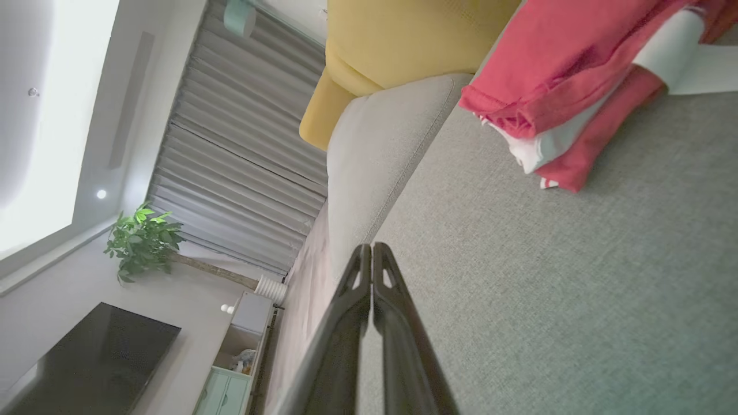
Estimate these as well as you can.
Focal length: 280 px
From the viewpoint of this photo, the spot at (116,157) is 3.17 m away.
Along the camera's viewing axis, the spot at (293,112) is 3.44 m out.
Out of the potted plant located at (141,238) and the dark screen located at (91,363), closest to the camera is the dark screen.
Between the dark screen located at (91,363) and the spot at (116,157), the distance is 2.32 m.
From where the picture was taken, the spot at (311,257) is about 3.01 m away.
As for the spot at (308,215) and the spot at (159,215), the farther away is the spot at (308,215).
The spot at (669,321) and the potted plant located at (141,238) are 3.64 m apart.
